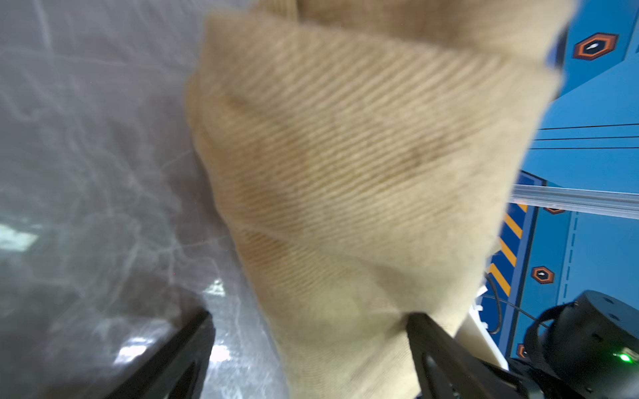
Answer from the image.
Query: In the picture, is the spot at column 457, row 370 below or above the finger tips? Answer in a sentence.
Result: In the picture, the spot at column 457, row 370 is below the finger tips.
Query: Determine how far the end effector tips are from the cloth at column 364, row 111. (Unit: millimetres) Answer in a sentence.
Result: The cloth at column 364, row 111 is 83 mm away.
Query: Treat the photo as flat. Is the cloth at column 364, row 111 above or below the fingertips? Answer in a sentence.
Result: In the photo, the cloth at column 364, row 111 is above the fingertips.
